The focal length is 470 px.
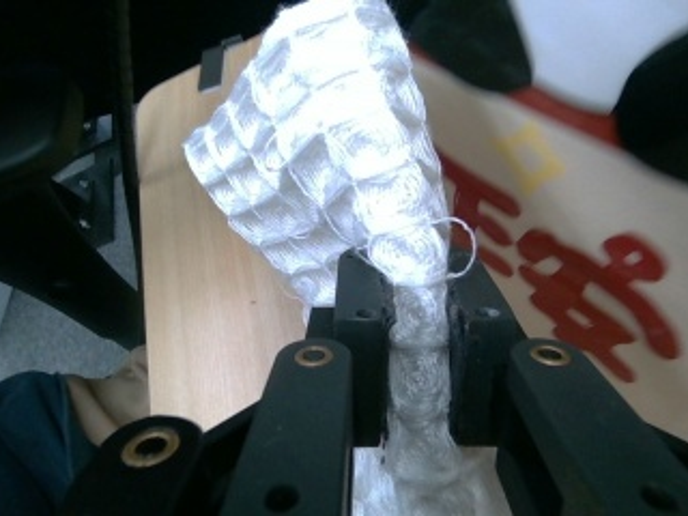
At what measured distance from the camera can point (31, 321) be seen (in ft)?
4.010

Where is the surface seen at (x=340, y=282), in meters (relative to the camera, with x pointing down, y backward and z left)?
(0.005, -0.089, 0.000)

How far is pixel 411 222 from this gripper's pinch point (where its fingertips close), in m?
0.026

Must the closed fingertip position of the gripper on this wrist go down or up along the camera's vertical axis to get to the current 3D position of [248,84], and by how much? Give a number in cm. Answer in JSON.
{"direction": "up", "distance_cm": 4.9}

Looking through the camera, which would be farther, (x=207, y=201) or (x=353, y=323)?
(x=207, y=201)

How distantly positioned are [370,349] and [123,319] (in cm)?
41.6

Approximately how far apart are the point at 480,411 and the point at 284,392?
3.6 centimetres

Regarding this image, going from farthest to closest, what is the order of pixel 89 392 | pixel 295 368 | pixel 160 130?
pixel 160 130, pixel 89 392, pixel 295 368

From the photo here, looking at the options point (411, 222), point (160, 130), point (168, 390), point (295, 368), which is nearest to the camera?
point (295, 368)

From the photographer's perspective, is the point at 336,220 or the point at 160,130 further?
the point at 160,130

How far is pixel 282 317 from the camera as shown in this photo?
0.910 feet

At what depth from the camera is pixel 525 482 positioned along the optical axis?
0.066 metres

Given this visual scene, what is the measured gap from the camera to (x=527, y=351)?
0.232 ft

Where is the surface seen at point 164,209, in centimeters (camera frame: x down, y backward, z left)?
(-3.5, -34.7, 13.0)

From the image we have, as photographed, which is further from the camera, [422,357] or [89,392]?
[89,392]

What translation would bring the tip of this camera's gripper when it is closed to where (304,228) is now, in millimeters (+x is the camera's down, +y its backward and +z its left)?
(-14, -11, 24)

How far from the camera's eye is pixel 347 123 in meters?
0.093

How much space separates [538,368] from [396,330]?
0.094 ft

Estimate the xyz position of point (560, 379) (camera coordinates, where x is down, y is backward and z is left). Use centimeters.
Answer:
(1.7, -6.4, -3.0)

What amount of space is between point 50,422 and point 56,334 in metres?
1.037

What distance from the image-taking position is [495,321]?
0.075 m

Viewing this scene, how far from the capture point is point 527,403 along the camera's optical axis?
2.47 inches

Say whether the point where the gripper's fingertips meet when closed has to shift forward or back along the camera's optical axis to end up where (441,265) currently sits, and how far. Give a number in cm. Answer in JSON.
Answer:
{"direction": "back", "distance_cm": 2.3}

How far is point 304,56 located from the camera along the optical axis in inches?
3.80

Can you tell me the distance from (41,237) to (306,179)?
318mm

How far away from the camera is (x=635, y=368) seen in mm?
205

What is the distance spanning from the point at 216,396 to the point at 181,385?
2.6 cm
